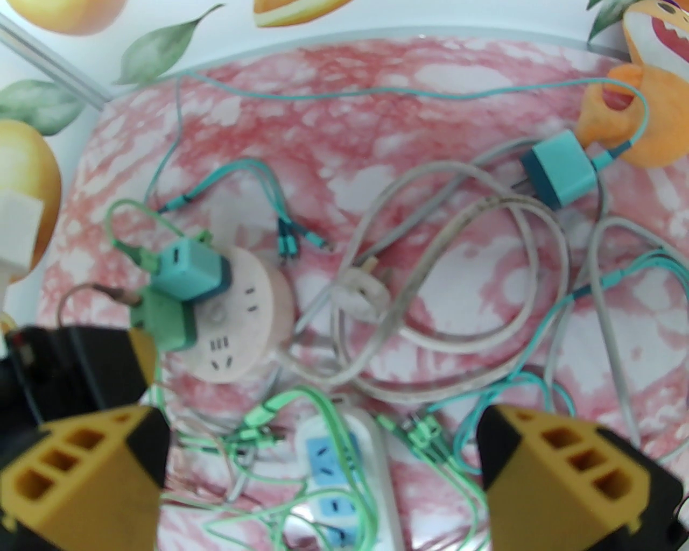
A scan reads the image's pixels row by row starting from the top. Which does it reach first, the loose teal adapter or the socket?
The loose teal adapter
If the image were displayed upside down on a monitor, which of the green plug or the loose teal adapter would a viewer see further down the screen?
The loose teal adapter
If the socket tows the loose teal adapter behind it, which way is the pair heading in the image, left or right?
Left
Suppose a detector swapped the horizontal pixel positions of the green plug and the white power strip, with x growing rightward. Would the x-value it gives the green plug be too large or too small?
Too large
